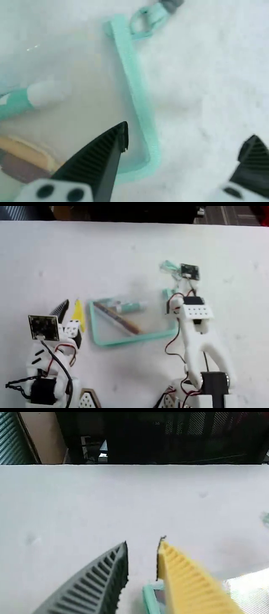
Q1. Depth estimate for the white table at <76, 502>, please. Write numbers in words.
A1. Forty centimetres

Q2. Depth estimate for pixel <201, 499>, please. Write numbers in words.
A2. Forty-one centimetres

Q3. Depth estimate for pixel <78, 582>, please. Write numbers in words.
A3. Ten centimetres

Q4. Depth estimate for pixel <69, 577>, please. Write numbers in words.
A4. Thirty centimetres

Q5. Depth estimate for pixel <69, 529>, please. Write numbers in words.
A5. Thirty-six centimetres

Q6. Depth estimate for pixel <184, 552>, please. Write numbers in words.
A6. Thirty-two centimetres

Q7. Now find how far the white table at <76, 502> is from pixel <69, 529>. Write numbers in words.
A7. Six centimetres

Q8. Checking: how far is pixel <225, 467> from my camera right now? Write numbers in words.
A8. Forty-eight centimetres

